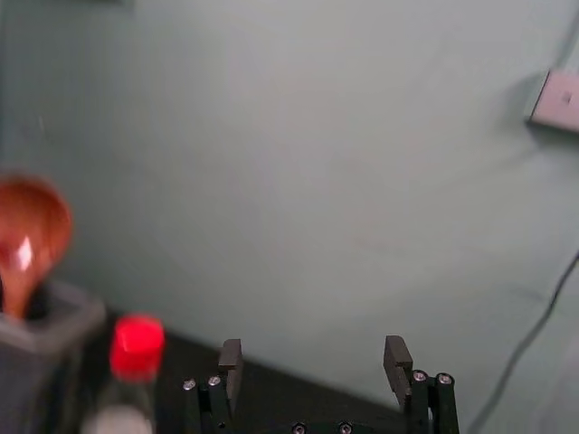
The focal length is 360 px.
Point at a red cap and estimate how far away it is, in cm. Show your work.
Location: (139, 334)
Endpoints: (112, 342), (162, 351)
Size in pixels = √((162 - 112)² + (351 - 342)²) = 51 px
Actual size ≈ 3.0 cm
Depth = focal length · actual size / size in pixels = 360 · 3.0 / 51 = 21.2 cm
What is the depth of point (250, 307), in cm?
81.3
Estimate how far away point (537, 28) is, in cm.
62.2
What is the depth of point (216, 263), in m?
0.80
